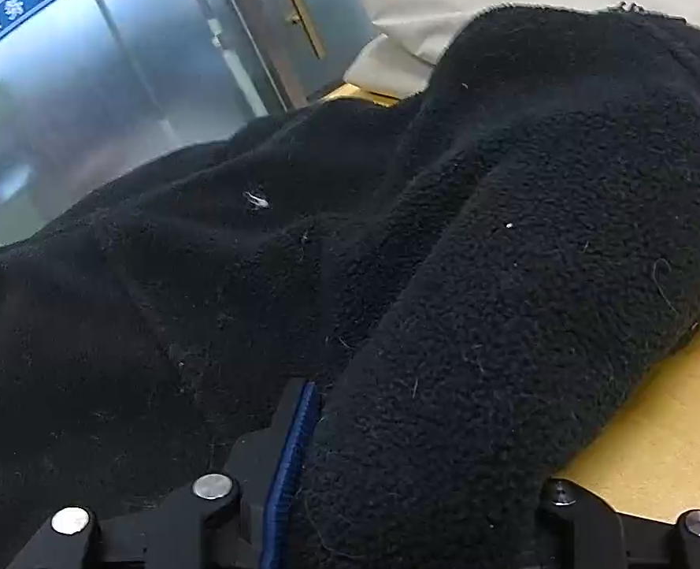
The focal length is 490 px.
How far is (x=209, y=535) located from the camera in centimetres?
6.7

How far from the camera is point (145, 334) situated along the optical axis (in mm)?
139

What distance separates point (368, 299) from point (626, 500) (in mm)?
98

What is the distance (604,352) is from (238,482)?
6.9cm

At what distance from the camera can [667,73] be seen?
0.297ft

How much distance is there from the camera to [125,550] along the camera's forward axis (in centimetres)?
6.5

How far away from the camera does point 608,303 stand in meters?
0.079

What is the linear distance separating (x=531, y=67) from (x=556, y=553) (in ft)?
0.385

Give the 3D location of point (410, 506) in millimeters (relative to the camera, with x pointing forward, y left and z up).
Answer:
(70, -9, -35)

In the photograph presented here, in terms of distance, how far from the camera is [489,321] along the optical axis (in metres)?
0.083

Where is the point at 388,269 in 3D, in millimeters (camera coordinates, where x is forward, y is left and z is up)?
(124, -10, 4)

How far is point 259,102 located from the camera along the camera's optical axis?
1.465 m

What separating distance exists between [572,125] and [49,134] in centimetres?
144.1

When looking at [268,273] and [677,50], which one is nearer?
[677,50]

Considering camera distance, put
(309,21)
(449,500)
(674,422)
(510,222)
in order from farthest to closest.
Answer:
(309,21), (674,422), (510,222), (449,500)

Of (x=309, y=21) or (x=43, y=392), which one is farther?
(x=309, y=21)

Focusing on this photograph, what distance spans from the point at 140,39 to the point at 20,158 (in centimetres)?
48.3

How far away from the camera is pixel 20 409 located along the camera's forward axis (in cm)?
12.8

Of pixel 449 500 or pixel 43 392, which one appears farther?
pixel 43 392

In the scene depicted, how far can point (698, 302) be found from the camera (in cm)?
8.4

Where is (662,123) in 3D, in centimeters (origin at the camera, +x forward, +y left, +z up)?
(8.4, -6.6, 3.4)

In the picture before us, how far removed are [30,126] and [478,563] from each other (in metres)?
1.467

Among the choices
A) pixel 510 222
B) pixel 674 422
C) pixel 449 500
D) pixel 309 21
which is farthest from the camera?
pixel 309 21
